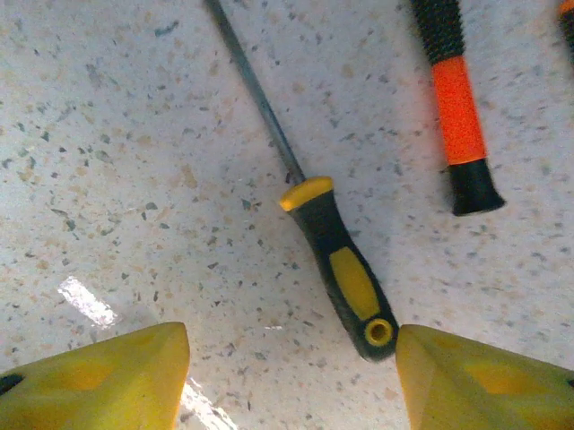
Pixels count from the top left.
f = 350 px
From the camera's view, would pushing the yellow-black screwdriver seen at (345, 269) on its left side make it slide toward the orange-black screwdriver seen at (457, 107)? yes
If the yellow-black screwdriver seen at (345, 269) is dragged toward the orange-black screwdriver seen at (457, 107), which side of the yellow-black screwdriver seen at (345, 269) leads, left or right? right
